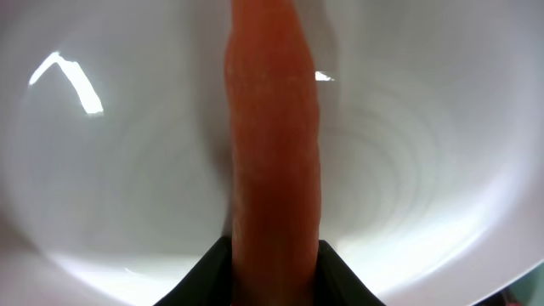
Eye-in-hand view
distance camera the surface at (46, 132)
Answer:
6.6 centimeters
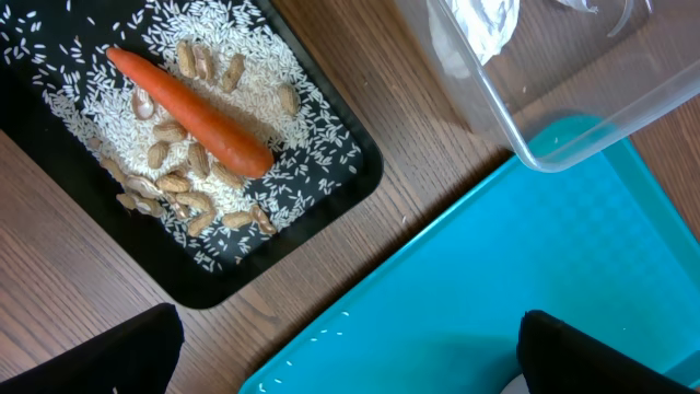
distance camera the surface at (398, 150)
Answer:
28.4 centimeters
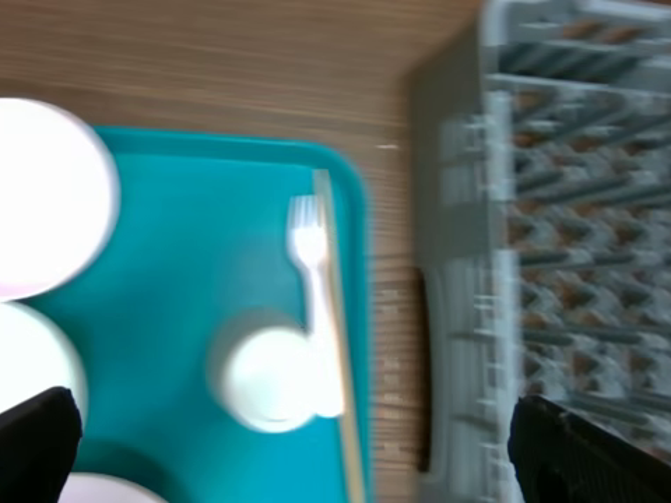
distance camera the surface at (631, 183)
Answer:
41.2 centimeters
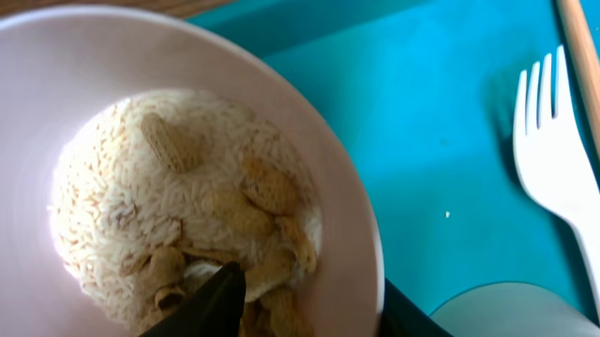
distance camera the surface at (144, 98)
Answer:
9.3 centimeters
